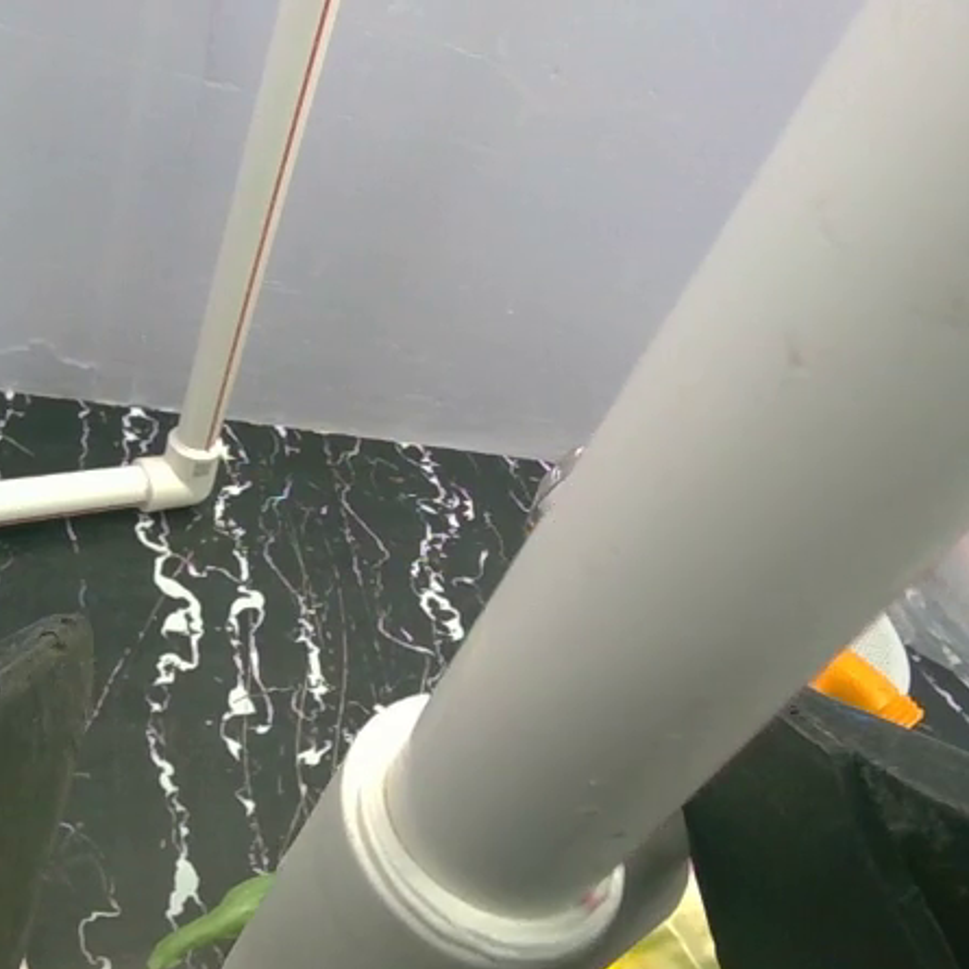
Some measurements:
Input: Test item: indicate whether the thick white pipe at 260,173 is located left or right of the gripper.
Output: left
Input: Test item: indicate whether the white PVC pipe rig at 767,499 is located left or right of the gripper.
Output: right
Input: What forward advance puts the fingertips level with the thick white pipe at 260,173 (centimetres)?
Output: 33.9 centimetres
